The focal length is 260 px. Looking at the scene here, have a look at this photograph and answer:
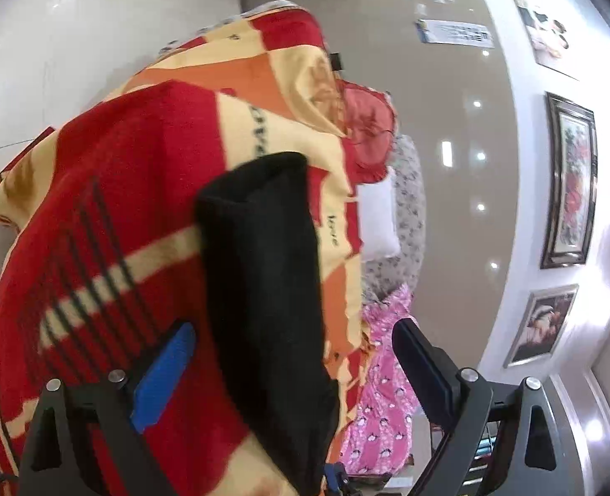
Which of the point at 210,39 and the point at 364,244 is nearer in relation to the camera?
the point at 210,39

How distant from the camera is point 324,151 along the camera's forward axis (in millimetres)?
334

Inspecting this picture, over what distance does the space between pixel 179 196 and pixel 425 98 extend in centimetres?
155.8

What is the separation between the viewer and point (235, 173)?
0.428 ft

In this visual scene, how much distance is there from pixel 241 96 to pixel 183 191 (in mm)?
371

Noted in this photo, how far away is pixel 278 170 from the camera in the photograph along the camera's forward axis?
152 millimetres

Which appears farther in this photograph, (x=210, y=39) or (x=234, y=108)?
(x=210, y=39)

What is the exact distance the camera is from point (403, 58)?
3.676 ft

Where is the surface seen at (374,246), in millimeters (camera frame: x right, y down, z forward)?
(300, -7, 1086)

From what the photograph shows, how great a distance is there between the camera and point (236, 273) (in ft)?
0.357

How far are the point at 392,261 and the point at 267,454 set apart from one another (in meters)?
1.189

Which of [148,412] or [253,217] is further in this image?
[253,217]

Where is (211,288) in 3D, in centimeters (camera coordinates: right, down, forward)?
(-4.3, 1.9, 11.2)

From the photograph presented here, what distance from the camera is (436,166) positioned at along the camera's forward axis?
1.301m

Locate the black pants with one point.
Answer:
(265,293)

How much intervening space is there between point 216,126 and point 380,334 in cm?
143.4

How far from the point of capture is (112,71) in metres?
0.430

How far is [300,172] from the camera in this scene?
0.167 meters
